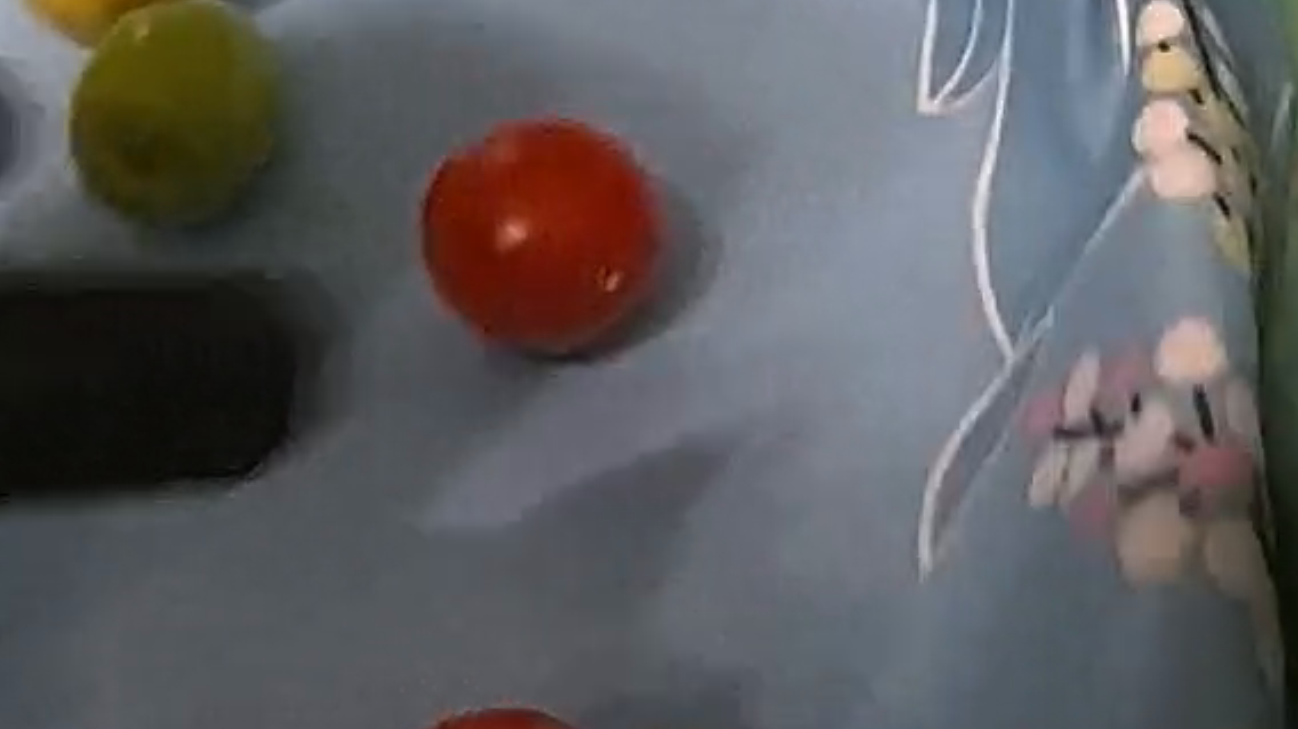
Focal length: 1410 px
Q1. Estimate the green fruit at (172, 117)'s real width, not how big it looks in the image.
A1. 3 cm

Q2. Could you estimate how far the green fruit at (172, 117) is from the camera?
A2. 20 cm

